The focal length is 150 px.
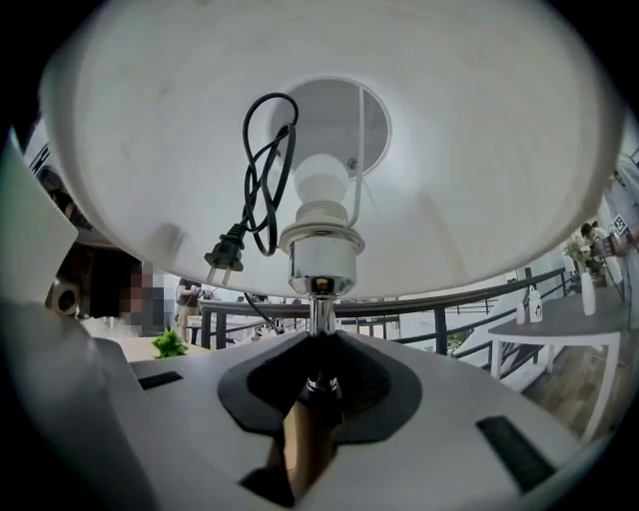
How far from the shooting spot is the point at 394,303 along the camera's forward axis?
0.817 meters

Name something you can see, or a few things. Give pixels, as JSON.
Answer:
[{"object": "black power cord", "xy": [250, 189]}, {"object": "round white bulb", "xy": [323, 181]}]

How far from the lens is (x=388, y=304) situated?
0.814 m
